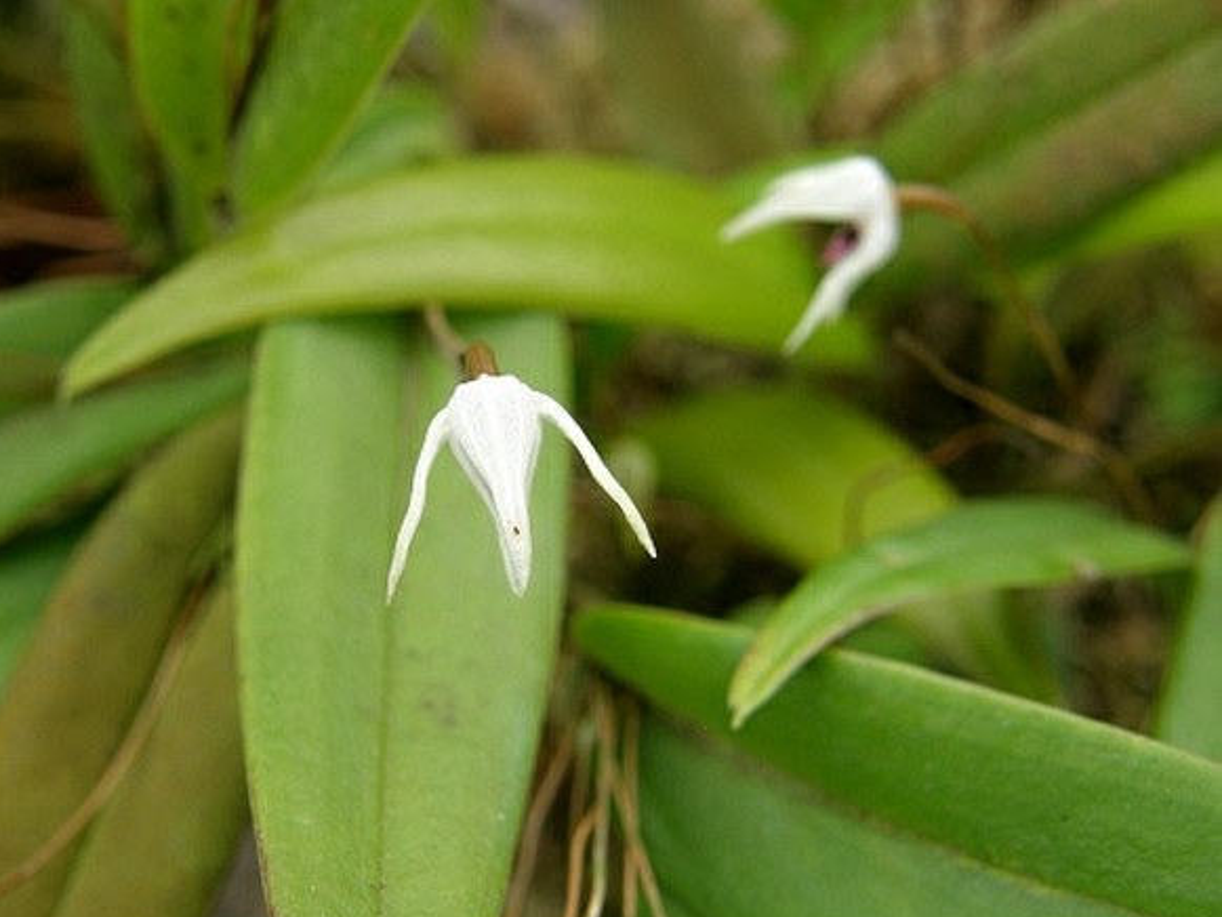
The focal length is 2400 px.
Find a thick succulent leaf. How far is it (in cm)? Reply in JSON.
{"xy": [482, 257], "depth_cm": 17.4}
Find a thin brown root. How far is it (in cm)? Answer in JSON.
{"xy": [51, 844], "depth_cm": 16.2}
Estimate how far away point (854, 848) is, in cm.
15.2
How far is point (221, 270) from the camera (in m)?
0.17
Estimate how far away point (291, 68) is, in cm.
17.2
